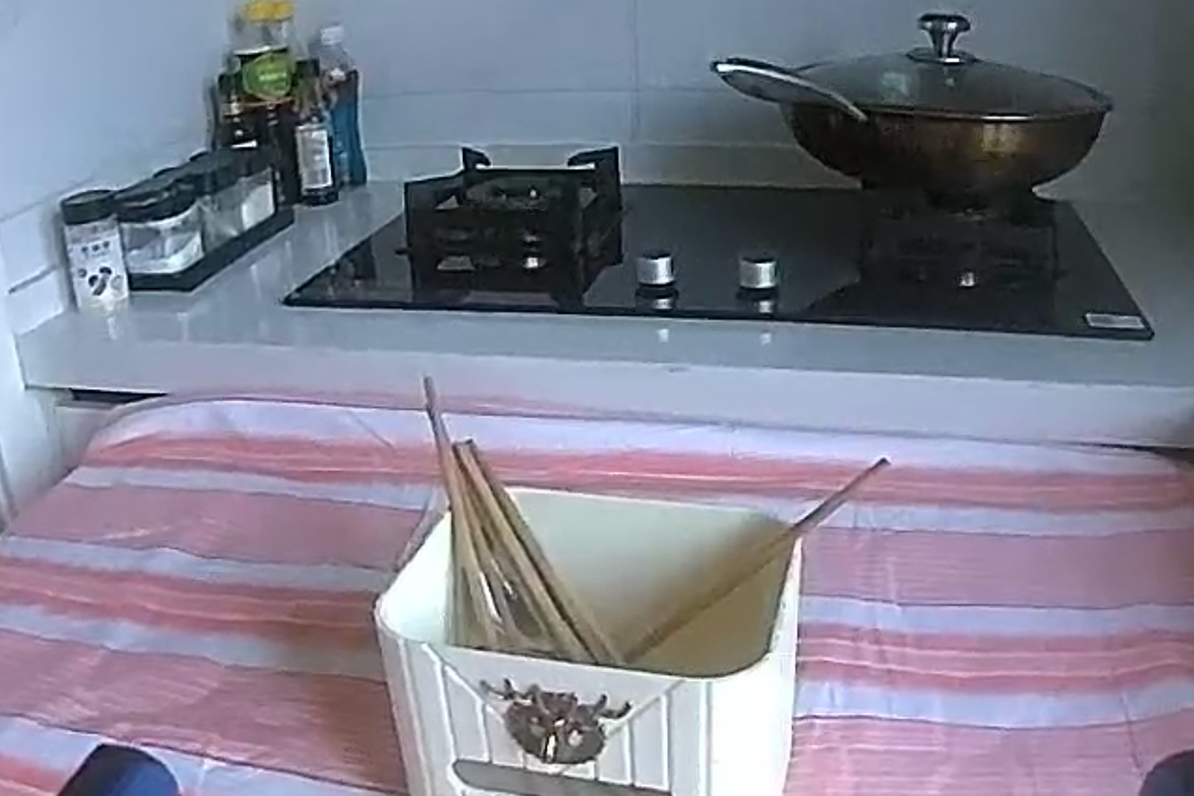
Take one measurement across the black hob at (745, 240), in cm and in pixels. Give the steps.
Physical span ≈ 70.6 cm
Opposite edges: (391, 226), (1103, 255)
Span in pixels = √((1103 - 391)² + (255 - 226)²) = 713 px
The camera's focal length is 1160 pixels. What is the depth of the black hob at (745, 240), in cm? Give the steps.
Depth = focal length · physical span / span in pixels = 1160 · 70.6 / 713 = 114.9 cm
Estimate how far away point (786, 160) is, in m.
1.373
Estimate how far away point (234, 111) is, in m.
1.270
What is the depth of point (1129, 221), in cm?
122.0
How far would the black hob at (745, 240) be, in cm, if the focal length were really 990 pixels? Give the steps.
Depth = focal length · physical span / span in pixels = 990 · 70.6 / 713 = 98.0 cm
